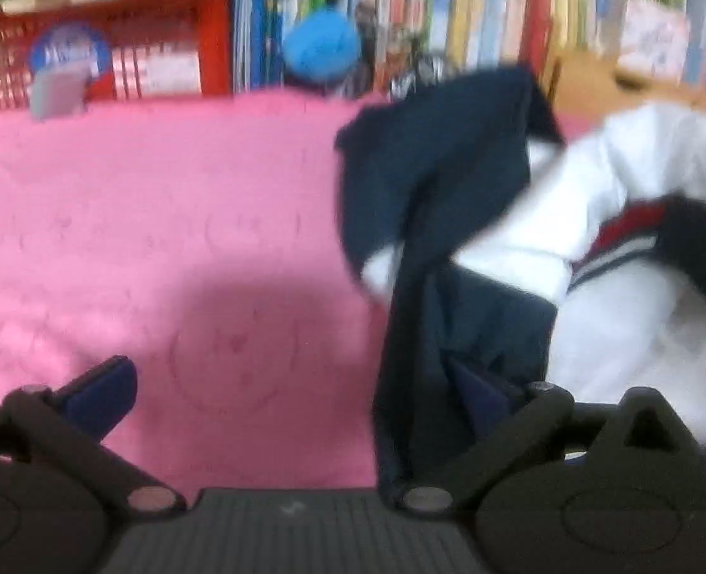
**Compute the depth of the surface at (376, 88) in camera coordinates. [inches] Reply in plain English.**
Roughly 18.8 inches from the viewpoint.

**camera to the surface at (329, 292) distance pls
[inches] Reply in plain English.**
Estimated at 9.7 inches.

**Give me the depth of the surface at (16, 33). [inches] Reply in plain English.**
Its depth is about 14.0 inches.

